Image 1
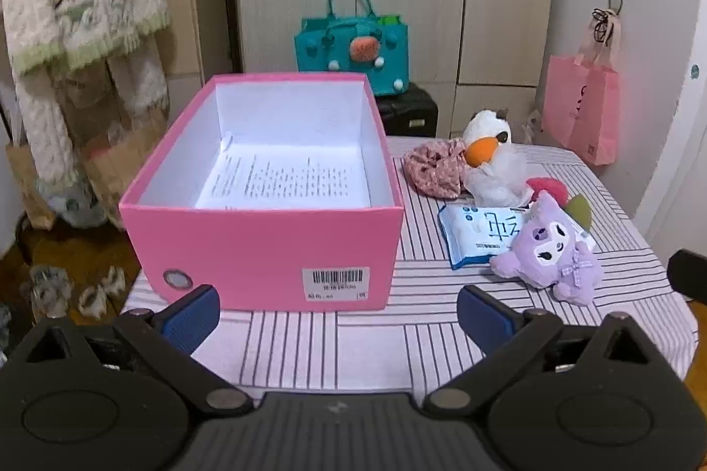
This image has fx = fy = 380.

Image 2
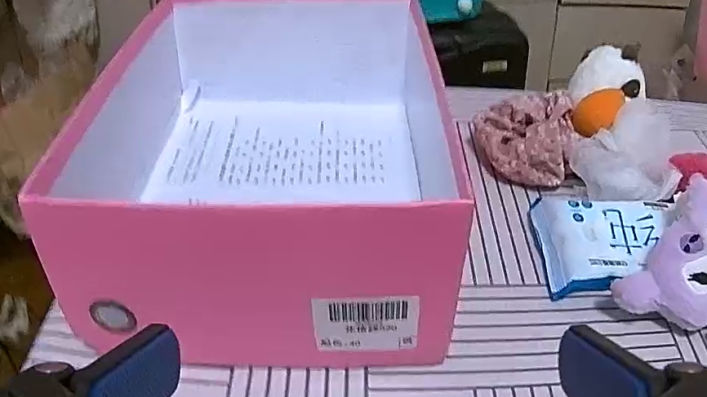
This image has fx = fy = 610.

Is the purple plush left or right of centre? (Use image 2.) right
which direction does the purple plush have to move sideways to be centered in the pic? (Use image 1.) left
